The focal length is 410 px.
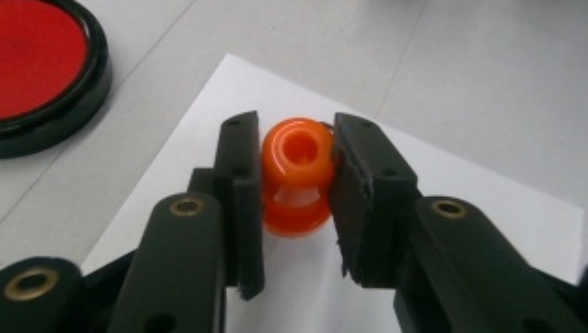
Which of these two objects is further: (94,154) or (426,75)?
(426,75)

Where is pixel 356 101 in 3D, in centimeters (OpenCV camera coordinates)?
(2.5, -2.6, 16.7)

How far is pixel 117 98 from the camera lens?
0.15m

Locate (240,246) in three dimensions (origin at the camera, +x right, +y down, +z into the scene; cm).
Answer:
(-1.0, 1.5, 7.8)

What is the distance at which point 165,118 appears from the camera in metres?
0.15

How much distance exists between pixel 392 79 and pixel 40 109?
0.437ft

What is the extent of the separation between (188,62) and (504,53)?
0.14 m

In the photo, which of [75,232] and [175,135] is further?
[175,135]

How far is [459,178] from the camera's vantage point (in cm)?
15.8

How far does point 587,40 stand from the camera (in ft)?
0.70

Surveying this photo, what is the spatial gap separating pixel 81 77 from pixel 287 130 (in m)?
0.08

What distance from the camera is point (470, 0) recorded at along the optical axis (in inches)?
8.35

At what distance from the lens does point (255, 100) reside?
15.8cm

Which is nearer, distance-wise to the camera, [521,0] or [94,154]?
[94,154]

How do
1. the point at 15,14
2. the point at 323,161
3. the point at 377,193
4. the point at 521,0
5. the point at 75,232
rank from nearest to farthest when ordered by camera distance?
1. the point at 377,193
2. the point at 323,161
3. the point at 75,232
4. the point at 15,14
5. the point at 521,0

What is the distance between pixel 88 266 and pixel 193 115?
0.06 m

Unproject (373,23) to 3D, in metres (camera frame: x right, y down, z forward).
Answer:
(0.036, -0.065, 0.191)

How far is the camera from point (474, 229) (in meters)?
0.07

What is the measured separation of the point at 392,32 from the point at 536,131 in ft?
0.24

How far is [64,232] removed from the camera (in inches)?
4.71

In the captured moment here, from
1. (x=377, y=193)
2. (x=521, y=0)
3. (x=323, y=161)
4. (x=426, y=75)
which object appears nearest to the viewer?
(x=377, y=193)

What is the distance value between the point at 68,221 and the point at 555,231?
170 mm

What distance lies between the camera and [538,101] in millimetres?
186
